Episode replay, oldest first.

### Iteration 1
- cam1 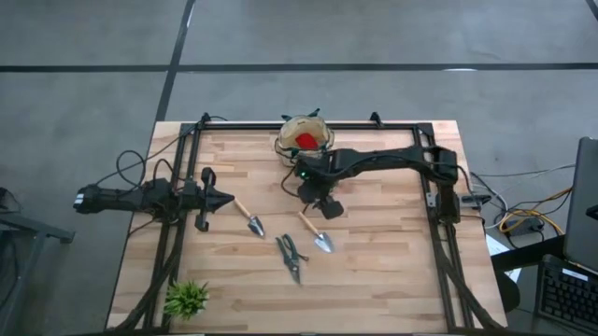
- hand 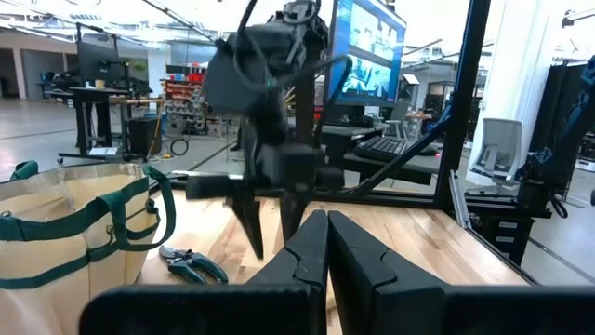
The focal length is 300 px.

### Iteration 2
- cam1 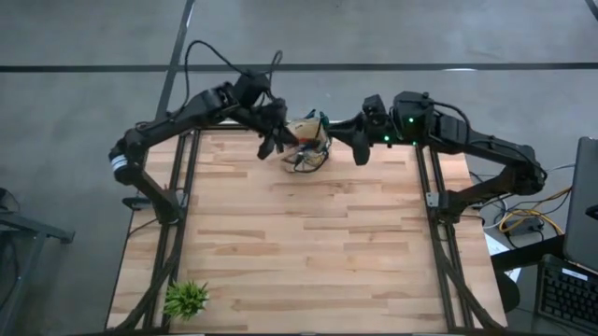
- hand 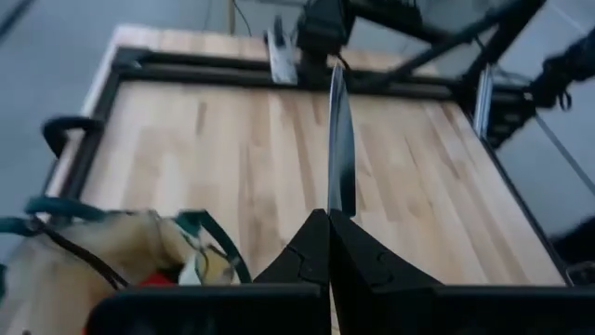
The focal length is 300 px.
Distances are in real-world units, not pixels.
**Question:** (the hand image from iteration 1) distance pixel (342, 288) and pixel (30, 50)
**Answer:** 5937 mm

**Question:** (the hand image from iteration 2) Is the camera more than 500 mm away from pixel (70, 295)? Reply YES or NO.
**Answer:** NO

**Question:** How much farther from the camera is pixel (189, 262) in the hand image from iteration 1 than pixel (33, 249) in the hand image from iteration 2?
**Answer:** 161 mm

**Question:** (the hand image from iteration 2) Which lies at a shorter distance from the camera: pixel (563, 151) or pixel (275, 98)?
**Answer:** pixel (275, 98)

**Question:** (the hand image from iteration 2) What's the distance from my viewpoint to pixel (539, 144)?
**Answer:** 2008 mm

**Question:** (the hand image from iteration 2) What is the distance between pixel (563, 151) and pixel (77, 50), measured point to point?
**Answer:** 3174 mm

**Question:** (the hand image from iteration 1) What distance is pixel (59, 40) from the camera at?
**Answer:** 4240 mm

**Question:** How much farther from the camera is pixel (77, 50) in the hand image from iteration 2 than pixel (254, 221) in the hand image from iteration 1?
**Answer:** 1436 mm

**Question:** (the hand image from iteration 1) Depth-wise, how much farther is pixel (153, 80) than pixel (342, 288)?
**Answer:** 4338 mm

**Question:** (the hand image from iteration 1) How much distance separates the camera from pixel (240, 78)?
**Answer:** 262 mm

